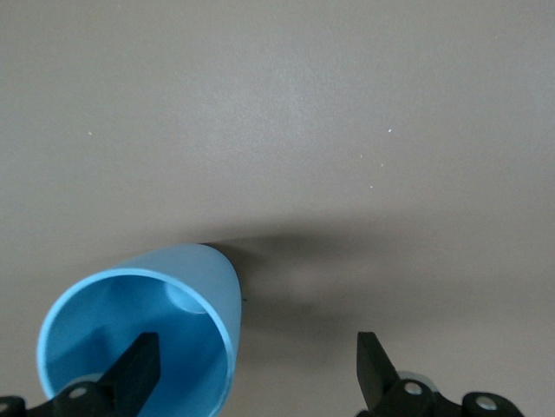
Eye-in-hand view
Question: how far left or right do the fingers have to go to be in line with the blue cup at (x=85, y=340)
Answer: For the blue cup at (x=85, y=340): 79 millimeters to the left.

